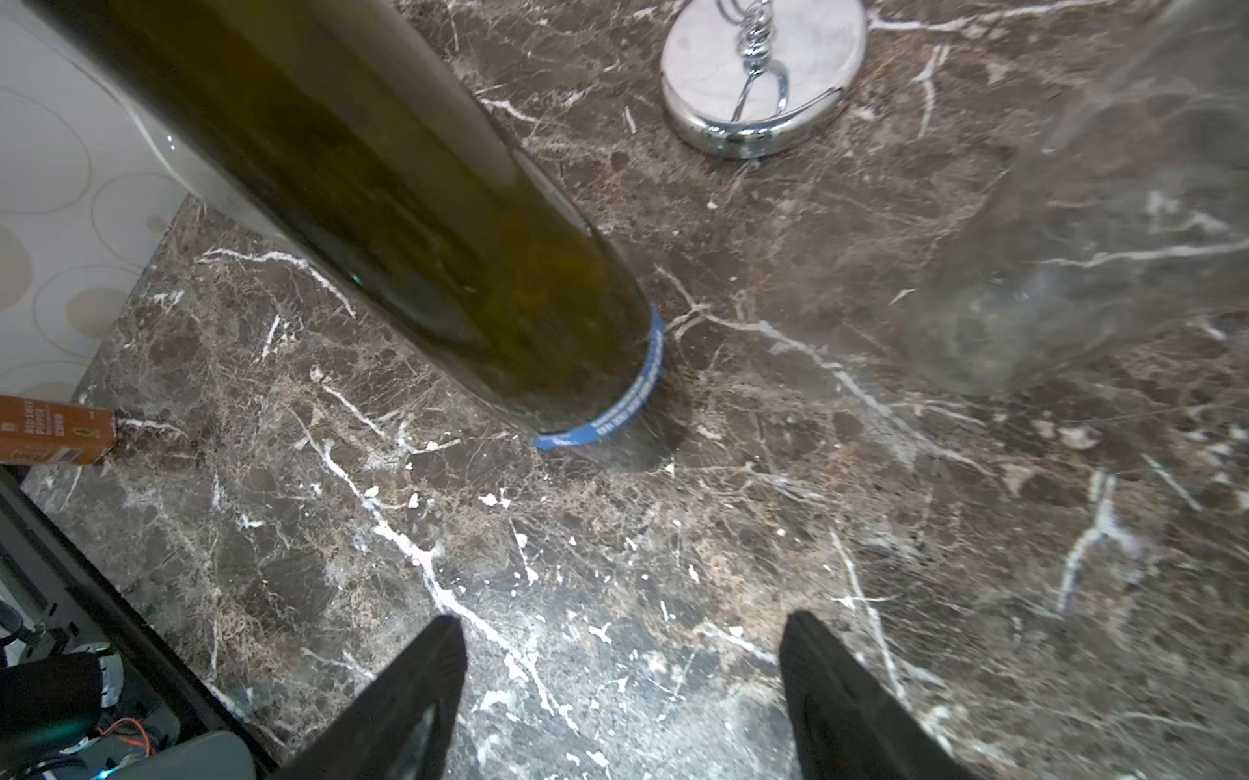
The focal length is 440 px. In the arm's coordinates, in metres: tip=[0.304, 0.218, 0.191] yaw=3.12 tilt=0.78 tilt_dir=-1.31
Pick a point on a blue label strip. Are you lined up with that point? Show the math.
Blue label strip: at (613, 418)
Spot straight below the gripper: (704, 564)
Offset right in the picture ≈ -0.019 m
Offset up in the picture ≈ 0.058 m
Picture right, in the arm's axes = (cos(yaw), sin(yaw)) = (cos(3.12), sin(3.12)) = (-1.000, 0.022)
Picture up, in the arm's axes = (-sin(yaw), cos(yaw)) = (-0.022, -1.000)
Move = offset right × picture right + offset up × picture up = -0.019 × (-1.000, 0.022) + 0.058 × (-0.022, -1.000) = (0.018, -0.058) m
Goal = tip + move = (0.304, 0.218) + (0.018, -0.058) = (0.322, 0.160) m
Length of the move = √(0.018² + (-0.058)²) = 0.061 m
Lined up (within 0.02 m)? 0.061 ≥ 0.02, so no
